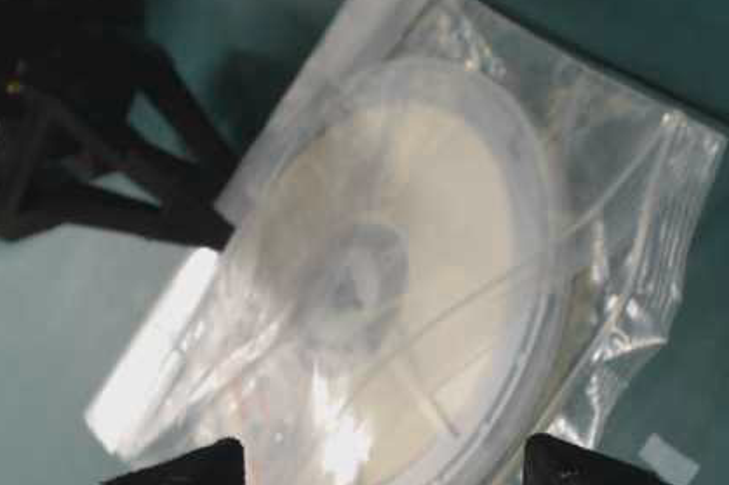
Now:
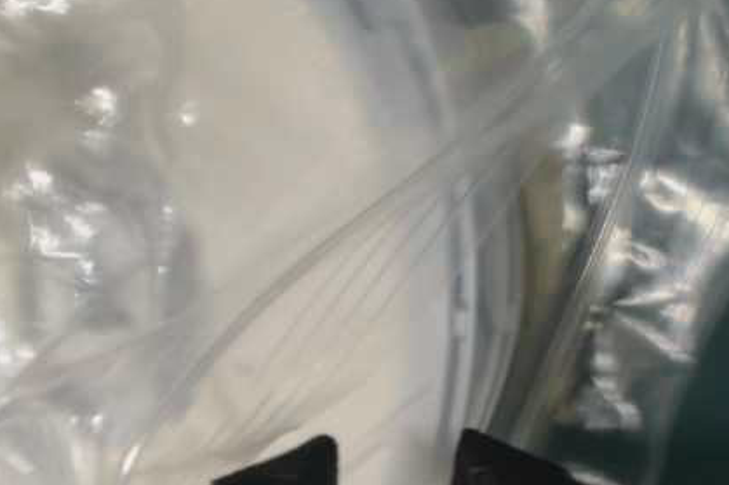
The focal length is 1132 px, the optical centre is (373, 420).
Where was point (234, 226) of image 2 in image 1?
[417, 285]
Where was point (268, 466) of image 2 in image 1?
moved
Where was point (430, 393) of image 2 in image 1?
[493, 375]
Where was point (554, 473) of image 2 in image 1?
on the gripper
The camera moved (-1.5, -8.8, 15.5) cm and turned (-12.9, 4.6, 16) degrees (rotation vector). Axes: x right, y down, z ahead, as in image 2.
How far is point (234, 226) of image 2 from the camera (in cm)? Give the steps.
In image 1: (417, 285)
Lens distortion: small
With the camera's turn undone = (417, 285) rotated by (12.9, -4.6, -16) degrees = (249, 23)
Shift in y = 23 - 226 = -203 px
Pixels from centre = 23 - 420 = -397 px
Depth = (focal length · move down - pixels from centre · move ahead) / shift = (1132 · (-8.8) - (-397) · 15.5) / (-203) = (-9961.6 - (-6153.5)) / (-203) = -3808.1 / (-203) = 18.8 cm
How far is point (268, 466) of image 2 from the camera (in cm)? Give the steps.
In image 1: it moved, so can't triangulate
Depth by eye ≈ 13.7 cm
